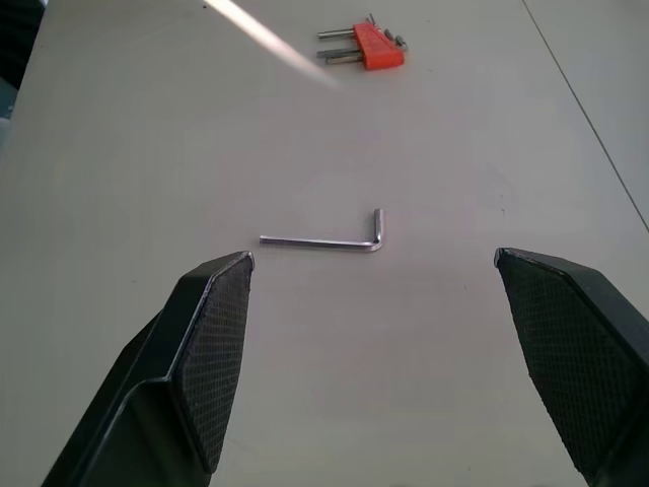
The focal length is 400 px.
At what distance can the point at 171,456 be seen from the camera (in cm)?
6.2

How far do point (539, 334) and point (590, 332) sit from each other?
0.055ft

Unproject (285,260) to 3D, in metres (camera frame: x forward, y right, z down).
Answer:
(0.216, -0.018, 0.009)

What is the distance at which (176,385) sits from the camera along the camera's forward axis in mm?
58

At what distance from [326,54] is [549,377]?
28.7cm

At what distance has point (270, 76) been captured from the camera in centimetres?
28.8

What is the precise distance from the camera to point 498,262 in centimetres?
10.1

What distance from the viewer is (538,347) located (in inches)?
3.25

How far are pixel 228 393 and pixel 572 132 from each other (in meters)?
0.314

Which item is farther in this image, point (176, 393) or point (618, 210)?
point (618, 210)

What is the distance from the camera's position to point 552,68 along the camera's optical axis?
1.067 ft

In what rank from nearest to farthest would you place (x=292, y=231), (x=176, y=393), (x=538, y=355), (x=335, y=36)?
(x=176, y=393)
(x=538, y=355)
(x=292, y=231)
(x=335, y=36)

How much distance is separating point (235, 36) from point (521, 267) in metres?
0.296

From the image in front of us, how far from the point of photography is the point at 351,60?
12.02 inches

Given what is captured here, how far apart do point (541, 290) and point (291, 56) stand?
10.80 inches

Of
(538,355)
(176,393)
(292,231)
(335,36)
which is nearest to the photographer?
(176,393)

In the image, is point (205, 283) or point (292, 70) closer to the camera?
point (205, 283)

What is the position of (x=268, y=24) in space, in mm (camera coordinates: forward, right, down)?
(317, -41, -174)

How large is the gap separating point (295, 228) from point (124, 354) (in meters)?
0.167

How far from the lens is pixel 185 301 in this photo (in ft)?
0.231

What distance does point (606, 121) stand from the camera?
0.985 feet

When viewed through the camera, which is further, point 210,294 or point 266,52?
point 266,52

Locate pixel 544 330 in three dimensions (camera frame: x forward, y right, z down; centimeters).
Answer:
(8.1, 4.5, 1.8)
